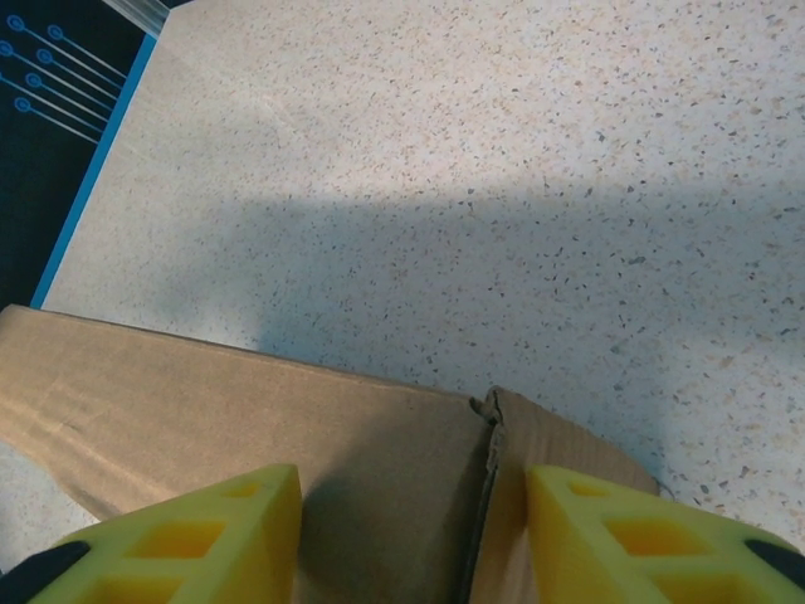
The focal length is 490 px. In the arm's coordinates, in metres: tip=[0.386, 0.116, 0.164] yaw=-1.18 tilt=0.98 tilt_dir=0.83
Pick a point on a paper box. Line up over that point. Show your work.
Paper box: at (252, 415)
Where the gripper would land: (411, 490)
Gap right in the picture ≈ -0.041 m
Gap up in the picture ≈ 0.018 m
Picture right, in the arm's axes = (cos(yaw), sin(yaw)) = (cos(-1.18), sin(-1.18)) = (0.381, -0.925)
Picture up, in the arm's axes = (-sin(yaw), cos(yaw)) = (0.925, 0.381)
Move = gap right * picture right + gap up * picture up = -0.041 * (0.381, -0.925) + 0.018 * (0.925, 0.381) = (0.001, 0.045) m
Goal = tip + move = (0.386, 0.116) + (0.001, 0.045) = (0.387, 0.161) m
Distance to move = sqrt(0.001^2 + 0.045^2) = 0.045 m
Lined up before the move (within 0.02 m)? 0.045 >= 0.02, so no
